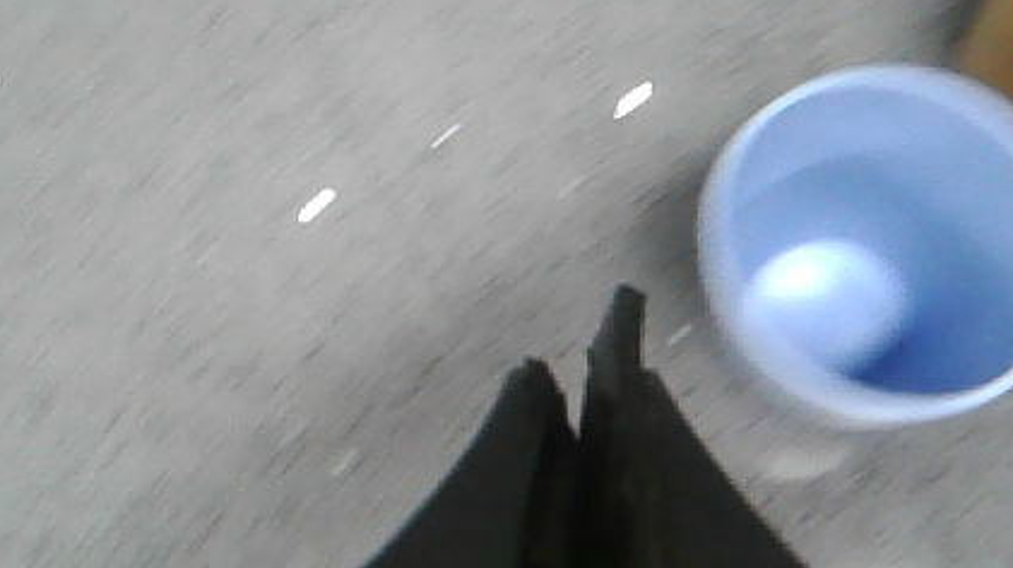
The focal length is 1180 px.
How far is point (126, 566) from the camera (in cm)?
34.4
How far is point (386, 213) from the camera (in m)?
0.37
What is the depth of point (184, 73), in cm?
39.1
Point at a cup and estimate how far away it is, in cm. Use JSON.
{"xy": [896, 227], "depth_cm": 33.1}
